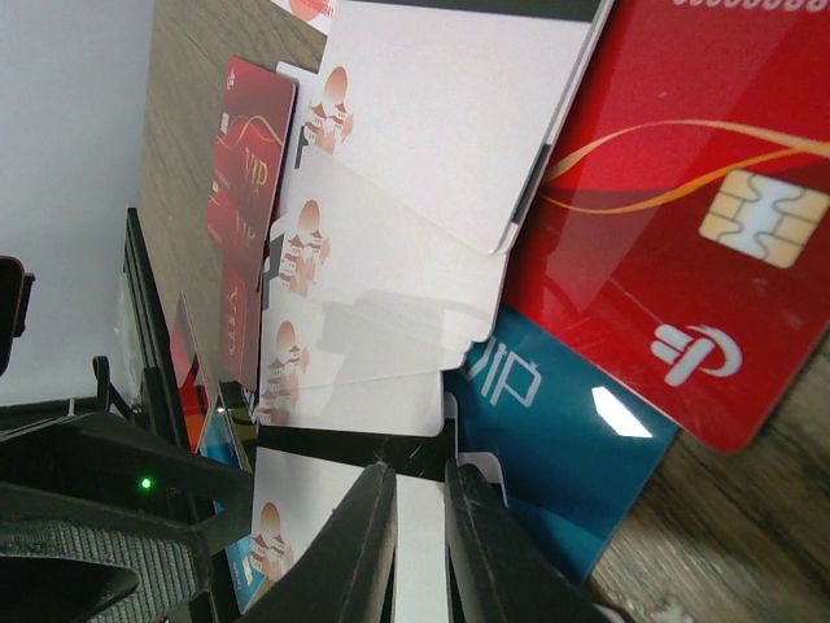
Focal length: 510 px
- For someone standing across from the camera and looking straight back at it, is the white VIP card at (355, 243) to the left or right of the red VIP card at (672, 252)?
= right
- Which side of the red VIP card at (672, 252) is the inner side, facing the white VIP card at (355, 243), in the image, left or right?
= left
